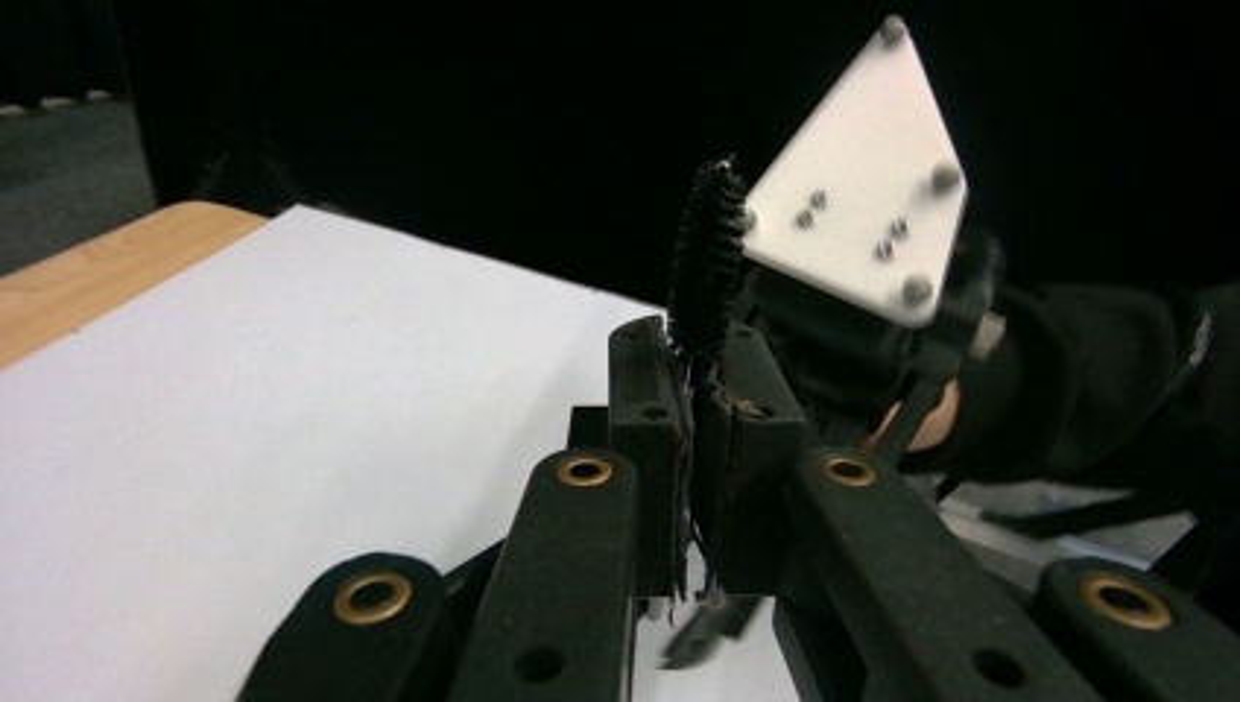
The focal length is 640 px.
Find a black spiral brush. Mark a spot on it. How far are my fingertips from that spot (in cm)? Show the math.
Where the fingertips would meet: pixel (677, 387), depth: about 11.2 cm
Black spiral brush: pixel (709, 258), depth: about 8.8 cm
Forward = object depth - fingertip depth = 8.8 - 11.2 = -2.4 cm
Right of the fingertips: about 0.2 cm
Down from the fingertips: about -1.9 cm
Total distance = sqrt(forward^2 + right^2 + down^2) = sqrt((-2.4)^2 + 0.2^2 + (-1.9)^2) = 3.1 cm
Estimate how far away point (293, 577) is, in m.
0.259
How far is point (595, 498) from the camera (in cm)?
6.8
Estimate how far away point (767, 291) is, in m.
0.170
